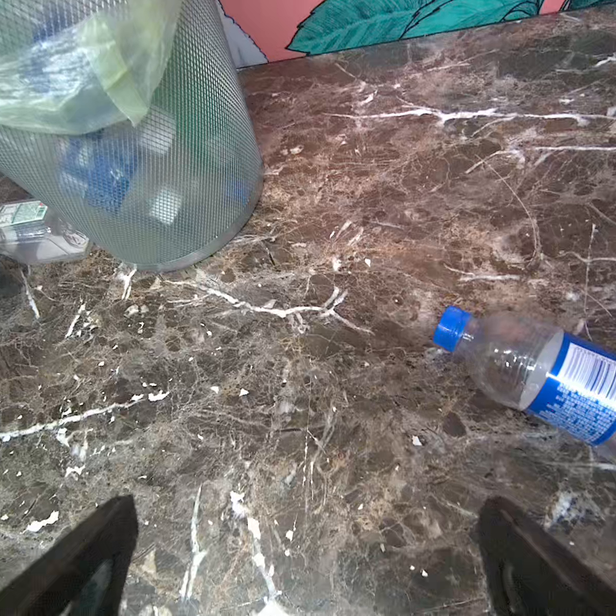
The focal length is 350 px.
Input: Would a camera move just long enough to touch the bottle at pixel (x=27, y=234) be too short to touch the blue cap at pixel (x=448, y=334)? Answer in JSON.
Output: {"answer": "no"}
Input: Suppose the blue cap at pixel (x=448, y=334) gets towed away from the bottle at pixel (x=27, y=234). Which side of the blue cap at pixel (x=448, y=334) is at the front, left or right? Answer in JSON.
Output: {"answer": "right"}
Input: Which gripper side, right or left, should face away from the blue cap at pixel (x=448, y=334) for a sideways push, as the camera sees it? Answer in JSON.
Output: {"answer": "left"}
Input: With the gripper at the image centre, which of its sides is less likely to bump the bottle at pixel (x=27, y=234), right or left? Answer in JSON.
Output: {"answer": "right"}
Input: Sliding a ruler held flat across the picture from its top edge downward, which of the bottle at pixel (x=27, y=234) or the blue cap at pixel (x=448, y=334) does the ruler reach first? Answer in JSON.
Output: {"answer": "the bottle"}
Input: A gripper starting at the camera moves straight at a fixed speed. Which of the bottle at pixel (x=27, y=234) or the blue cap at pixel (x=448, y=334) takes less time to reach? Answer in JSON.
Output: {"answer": "the blue cap"}
